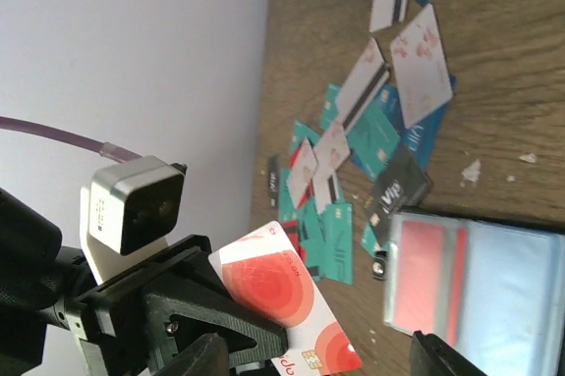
lateral correction for the white-and-red card at pixel (260, 269): 3 centimetres to the left
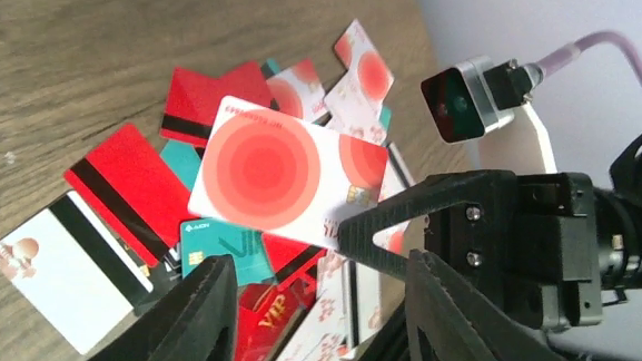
lateral correction for the red card at pixel (122, 177): 13 centimetres to the left
